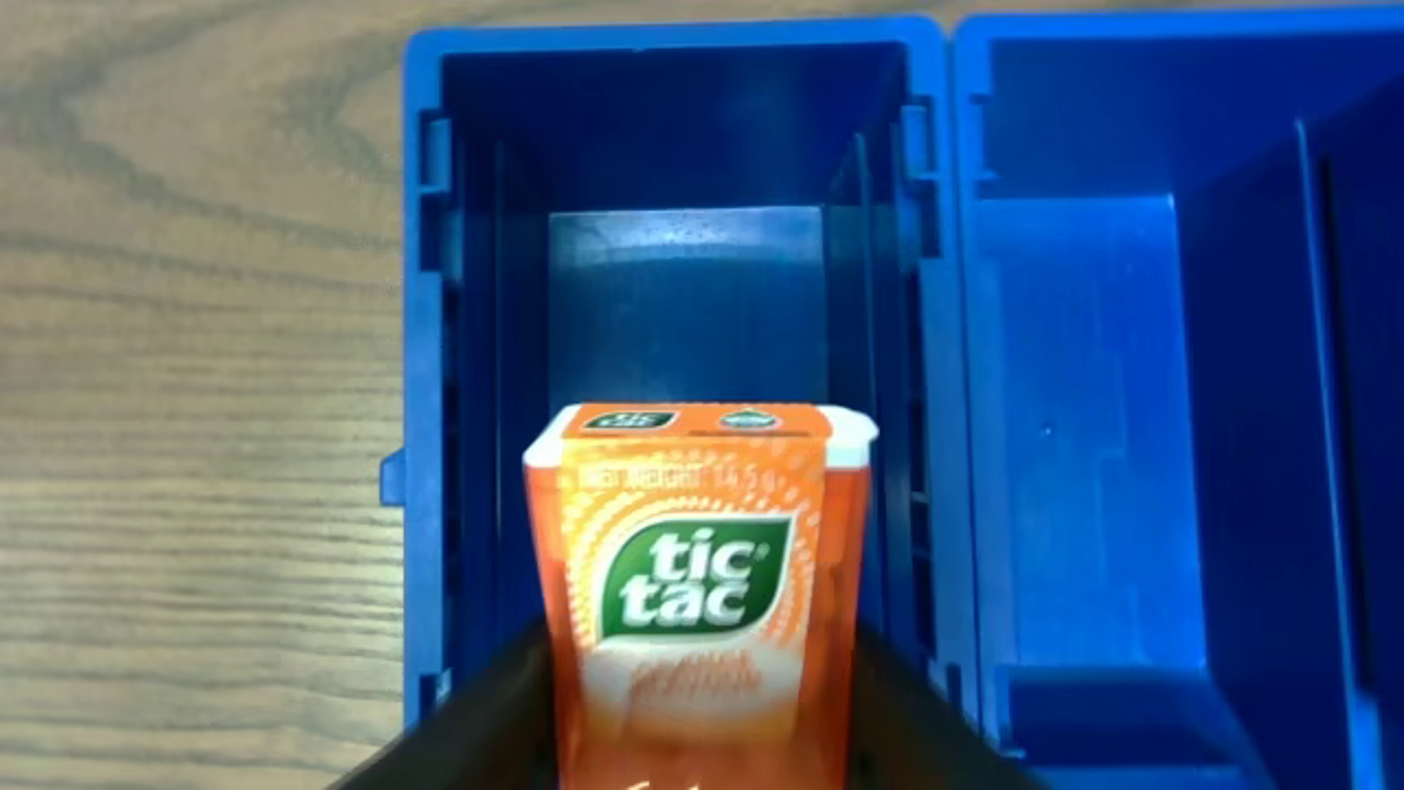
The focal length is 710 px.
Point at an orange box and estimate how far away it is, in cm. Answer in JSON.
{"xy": [698, 497], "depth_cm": 7.7}
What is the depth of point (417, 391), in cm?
12.3
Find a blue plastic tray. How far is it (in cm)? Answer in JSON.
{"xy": [1040, 251], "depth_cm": 20.7}
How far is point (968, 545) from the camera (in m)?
0.119
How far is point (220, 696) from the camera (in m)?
0.198
